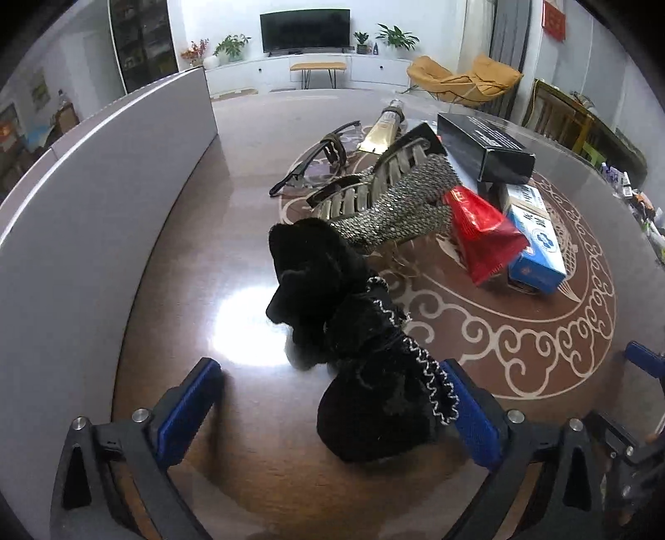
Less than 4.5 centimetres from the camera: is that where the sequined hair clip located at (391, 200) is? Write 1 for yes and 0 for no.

0

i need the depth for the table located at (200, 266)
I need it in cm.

I'd say 15.2 centimetres.

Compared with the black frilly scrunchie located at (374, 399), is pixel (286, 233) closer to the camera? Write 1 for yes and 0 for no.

0

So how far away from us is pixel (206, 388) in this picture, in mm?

It's about 95 millimetres away.

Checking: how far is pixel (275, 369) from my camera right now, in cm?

Depth: 11.8 centimetres.

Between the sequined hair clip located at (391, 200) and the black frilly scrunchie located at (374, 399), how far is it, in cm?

Approximately 7.9 centimetres.

